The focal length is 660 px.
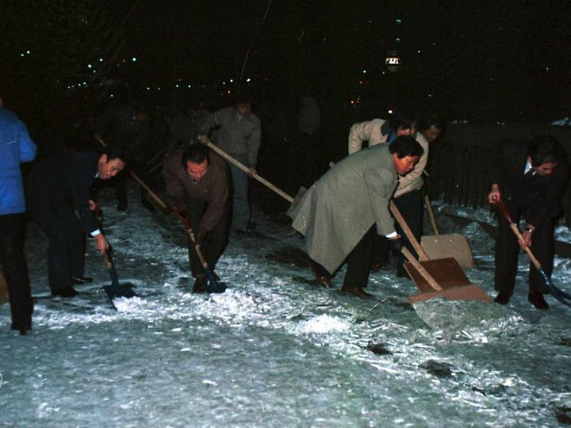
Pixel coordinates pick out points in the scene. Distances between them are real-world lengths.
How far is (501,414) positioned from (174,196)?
11.7 ft

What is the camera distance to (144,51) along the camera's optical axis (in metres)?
25.8

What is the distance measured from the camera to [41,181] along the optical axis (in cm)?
570

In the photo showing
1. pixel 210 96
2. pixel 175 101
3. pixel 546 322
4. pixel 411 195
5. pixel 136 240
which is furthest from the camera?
pixel 210 96

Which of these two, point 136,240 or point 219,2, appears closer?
point 136,240

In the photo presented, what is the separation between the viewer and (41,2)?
33.9ft

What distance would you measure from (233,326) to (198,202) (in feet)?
4.96

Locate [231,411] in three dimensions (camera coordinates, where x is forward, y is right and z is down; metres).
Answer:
(3.70, -0.30, 1.10)

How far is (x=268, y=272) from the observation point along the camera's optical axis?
6833 millimetres

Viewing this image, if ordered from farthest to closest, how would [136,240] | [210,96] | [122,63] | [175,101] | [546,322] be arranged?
[210,96] → [175,101] → [122,63] → [136,240] → [546,322]

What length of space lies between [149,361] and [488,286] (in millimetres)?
3699

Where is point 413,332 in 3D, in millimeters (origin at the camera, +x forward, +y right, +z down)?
(5082, 984, 911)

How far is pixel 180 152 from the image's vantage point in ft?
19.7

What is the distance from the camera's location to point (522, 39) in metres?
10.7

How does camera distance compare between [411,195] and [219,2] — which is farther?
[219,2]

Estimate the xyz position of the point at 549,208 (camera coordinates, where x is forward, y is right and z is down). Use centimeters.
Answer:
(571, 228, -5)

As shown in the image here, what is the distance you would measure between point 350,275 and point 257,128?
3.23 m

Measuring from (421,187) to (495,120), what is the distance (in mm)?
4540

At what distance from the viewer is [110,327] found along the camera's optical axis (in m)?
5.05

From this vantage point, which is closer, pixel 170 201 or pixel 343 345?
pixel 343 345

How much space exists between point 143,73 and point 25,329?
22.5m

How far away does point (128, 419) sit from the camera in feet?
11.7

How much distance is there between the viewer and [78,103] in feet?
40.3
